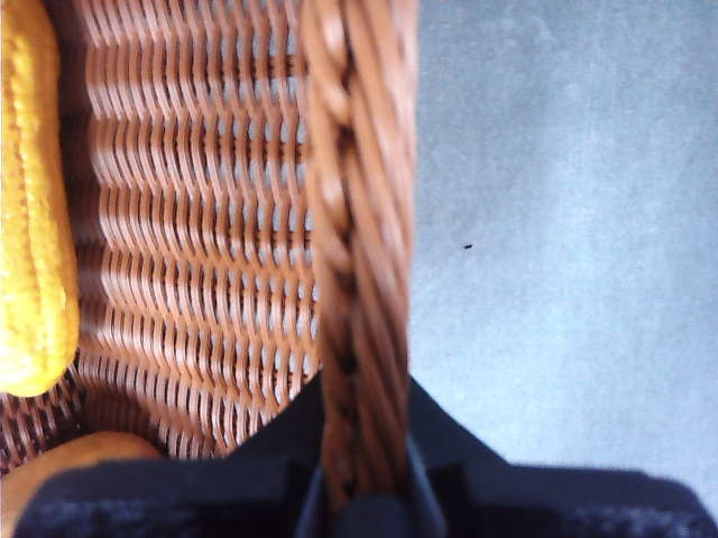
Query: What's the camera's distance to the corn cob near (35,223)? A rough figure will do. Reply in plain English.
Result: Approximately 198 mm.
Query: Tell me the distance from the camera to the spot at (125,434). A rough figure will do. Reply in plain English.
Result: It's about 216 mm away.
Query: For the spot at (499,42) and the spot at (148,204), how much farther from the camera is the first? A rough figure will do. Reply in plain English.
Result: Roughly 84 mm.
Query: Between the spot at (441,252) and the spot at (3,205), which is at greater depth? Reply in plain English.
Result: The spot at (441,252), it's more distant.
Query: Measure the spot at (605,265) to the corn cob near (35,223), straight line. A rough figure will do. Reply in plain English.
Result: Straight line: 286 mm.
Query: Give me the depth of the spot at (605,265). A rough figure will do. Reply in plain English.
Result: That's 297 mm.
